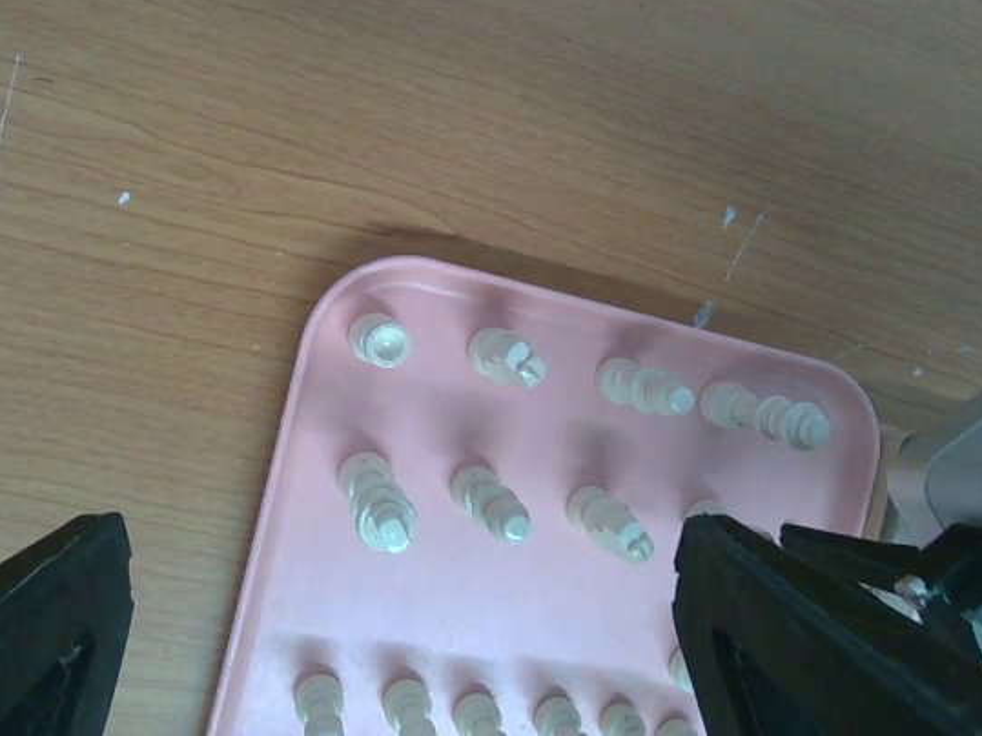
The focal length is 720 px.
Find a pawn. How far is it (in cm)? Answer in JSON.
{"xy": [476, 489], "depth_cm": 23.0}
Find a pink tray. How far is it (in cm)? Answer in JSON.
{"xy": [525, 622], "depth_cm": 25.1}
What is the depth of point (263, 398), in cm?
23.2
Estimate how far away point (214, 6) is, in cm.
22.4
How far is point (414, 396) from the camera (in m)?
0.240
